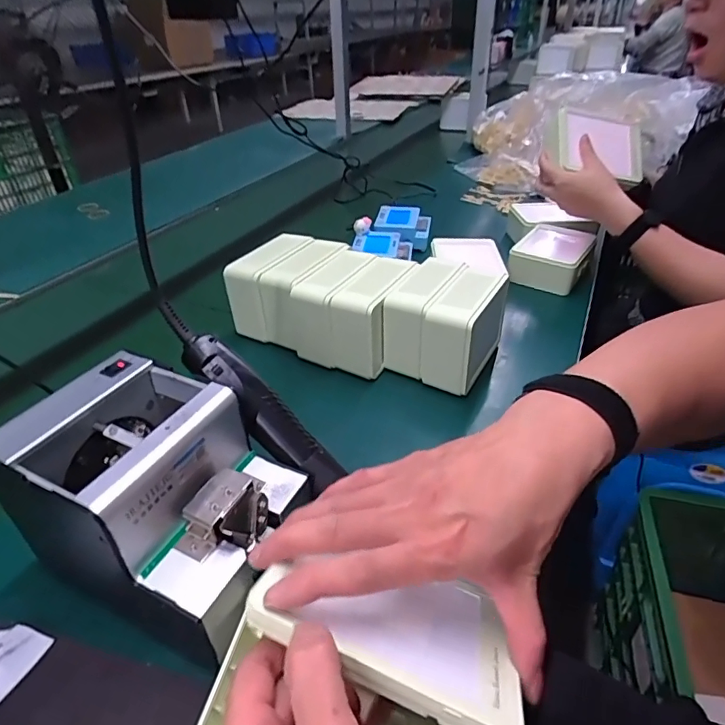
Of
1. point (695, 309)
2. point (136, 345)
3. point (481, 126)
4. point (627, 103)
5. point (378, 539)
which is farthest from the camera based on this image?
point (481, 126)

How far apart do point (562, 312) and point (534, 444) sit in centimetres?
54.0

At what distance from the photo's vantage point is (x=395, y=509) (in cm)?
26.5

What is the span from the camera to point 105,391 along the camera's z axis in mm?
369

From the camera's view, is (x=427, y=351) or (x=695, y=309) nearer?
(x=695, y=309)

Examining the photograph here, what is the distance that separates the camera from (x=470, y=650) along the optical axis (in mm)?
256

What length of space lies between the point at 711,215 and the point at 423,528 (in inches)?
24.11

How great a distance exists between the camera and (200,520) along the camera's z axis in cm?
32.8

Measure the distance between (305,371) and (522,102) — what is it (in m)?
1.029

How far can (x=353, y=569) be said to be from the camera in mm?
237

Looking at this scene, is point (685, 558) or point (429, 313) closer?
point (429, 313)

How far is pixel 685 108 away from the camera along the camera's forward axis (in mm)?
1161

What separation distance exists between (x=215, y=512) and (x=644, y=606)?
77.0 centimetres

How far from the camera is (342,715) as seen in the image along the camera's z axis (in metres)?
0.189

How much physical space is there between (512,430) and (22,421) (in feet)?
1.064

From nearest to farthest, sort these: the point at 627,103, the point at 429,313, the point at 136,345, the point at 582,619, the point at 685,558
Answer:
1. the point at 429,313
2. the point at 136,345
3. the point at 685,558
4. the point at 582,619
5. the point at 627,103

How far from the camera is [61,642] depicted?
36.0 centimetres

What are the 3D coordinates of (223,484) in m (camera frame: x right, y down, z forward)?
(-0.097, 0.085, 0.347)

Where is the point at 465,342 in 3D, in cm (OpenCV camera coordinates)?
(11.0, -2.1, 53.1)

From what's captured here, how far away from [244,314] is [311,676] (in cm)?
51.4

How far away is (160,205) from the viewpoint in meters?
1.702

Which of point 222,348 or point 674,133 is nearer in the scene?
point 222,348

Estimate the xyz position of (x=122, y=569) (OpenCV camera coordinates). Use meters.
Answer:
(-0.148, 0.128, 0.307)
